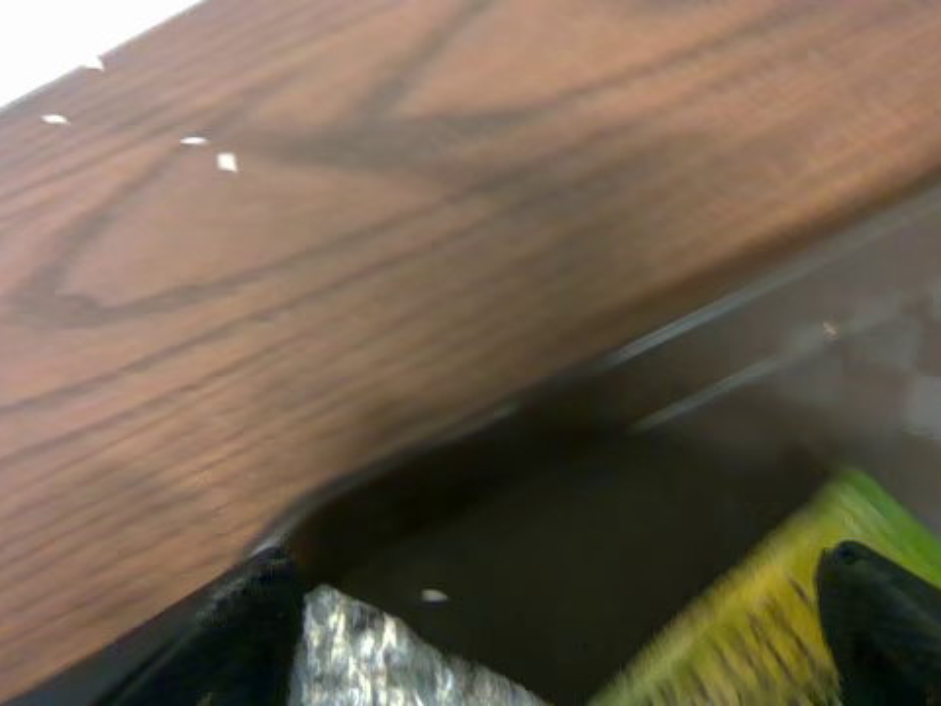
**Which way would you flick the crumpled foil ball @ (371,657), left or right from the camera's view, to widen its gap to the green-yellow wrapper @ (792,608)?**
Left

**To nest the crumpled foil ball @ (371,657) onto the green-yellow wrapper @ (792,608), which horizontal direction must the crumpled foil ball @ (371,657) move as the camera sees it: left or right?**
Right

